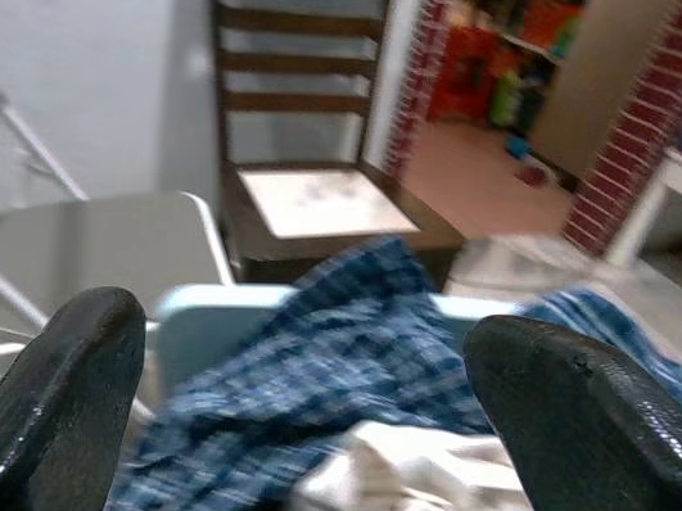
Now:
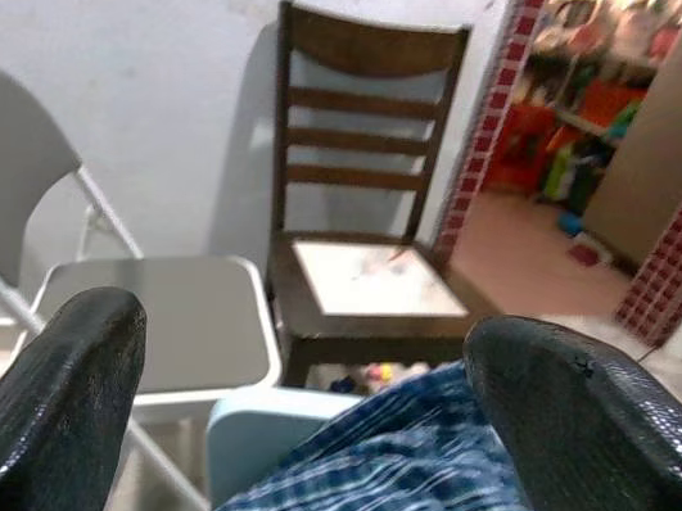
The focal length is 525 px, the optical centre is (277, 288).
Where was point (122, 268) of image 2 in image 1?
[66, 213]
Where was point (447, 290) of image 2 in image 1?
[397, 210]
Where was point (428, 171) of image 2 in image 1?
[372, 92]
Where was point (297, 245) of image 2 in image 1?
[245, 176]
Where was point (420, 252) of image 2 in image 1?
[368, 175]
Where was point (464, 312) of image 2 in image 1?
[414, 229]
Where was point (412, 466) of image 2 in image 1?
[355, 337]
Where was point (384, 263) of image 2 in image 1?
[333, 188]
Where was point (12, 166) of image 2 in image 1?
out of view
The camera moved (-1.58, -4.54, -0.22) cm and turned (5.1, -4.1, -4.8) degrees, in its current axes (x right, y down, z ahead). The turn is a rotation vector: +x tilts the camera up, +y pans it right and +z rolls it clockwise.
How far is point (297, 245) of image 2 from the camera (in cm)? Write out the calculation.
In image 1: (245, 176)
Lens distortion: small
Corrected for the turn = (245, 176) rotated by (-5.1, 4.1, 4.8) degrees = (290, 223)
Parallax in y = 223 - 245 = -22 px
Pixels from centre = 223 - 288 = -65 px
Depth = (focal length × move down - pixels from centre × move ahead) / parallax = (525 × (-4.54) - (-65) × (-0.22)) / (-22) = (-2383.5 - 14.3) / (-22) = -2397.8 / (-22) = 109.0 cm
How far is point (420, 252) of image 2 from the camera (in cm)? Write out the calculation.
In image 1: (368, 175)
Lens distortion: small
Corrected for the turn = (368, 175) rotated by (-5.1, 4.1, 4.8) degrees = (413, 231)
Parallax in y = 231 - 252 = -21 px
Pixels from centre = 231 - 288 = -57 px
Depth = (focal length × move down - pixels from centre × move ahead) / parallax = (525 × (-4.54) - (-57) × (-0.22)) / (-21) = (-2383.5 - 12.54) / (-21) = -2396.04 / (-21) = 114.1 cm
